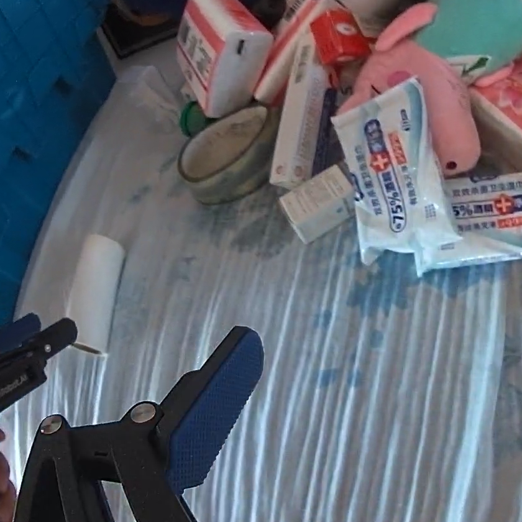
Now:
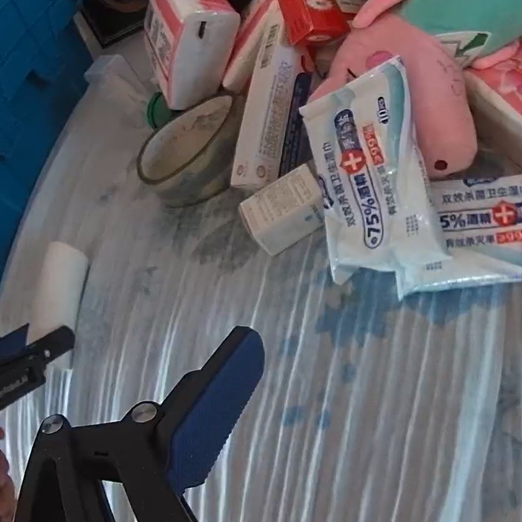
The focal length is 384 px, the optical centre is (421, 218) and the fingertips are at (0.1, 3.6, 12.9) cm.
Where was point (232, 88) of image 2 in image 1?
[264, 100]
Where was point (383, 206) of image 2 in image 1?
[405, 198]
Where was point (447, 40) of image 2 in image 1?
[455, 63]
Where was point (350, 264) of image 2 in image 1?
[377, 247]
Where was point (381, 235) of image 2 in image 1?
[405, 222]
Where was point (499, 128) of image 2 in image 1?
[498, 135]
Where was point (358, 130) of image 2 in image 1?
[384, 136]
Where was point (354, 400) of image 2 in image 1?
[382, 361]
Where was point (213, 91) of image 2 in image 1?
[246, 101]
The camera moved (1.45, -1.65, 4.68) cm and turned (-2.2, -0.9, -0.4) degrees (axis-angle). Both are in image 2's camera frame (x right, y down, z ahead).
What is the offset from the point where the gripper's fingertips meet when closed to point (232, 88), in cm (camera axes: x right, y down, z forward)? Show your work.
Same point in image 1: (264, 100)
Lens distortion: too large to triangulate
Depth ≈ 27.3 cm
Right of the camera ≈ -15.4 cm
Down from the camera ≈ -10.6 cm
Offset = (right, down, depth) − fingertips = (-15.4, -10.6, 27.3) − (0.1, 3.6, 12.9) = (-15.5, -14.2, 14.4) cm
Would closing now pinch that exact spot? no
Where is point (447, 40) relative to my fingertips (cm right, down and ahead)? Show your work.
Same point in image 1: (455, 63)
Lens distortion: large, but it has little effect on this depth
Corrected for the turn = (455, 63) rotated by (2.2, 0.9, 0.4) degrees = (463, 46)
Disparity in x = 463 − 447 = 16 px
Pixels from centre = 463 − 421 = 42 px
Depth = (focal length × move right − pixels from centre × move ahead) ÷ disparity = (384 × 1.45 − 42 × 4.68) ÷ 16 = (556.8 − 196.56) ÷ 16 = 360.24 ÷ 16 = 22.5 cm
Right of the camera ≈ 1.7 cm
Down from the camera ≈ -11.3 cm
Offset = (right, down, depth) − fingertips = (1.7, -11.3, 22.5) − (0.1, 3.6, 12.9) = (1.6, -14.9, 9.6) cm
Would closing now pinch that exact spot? no
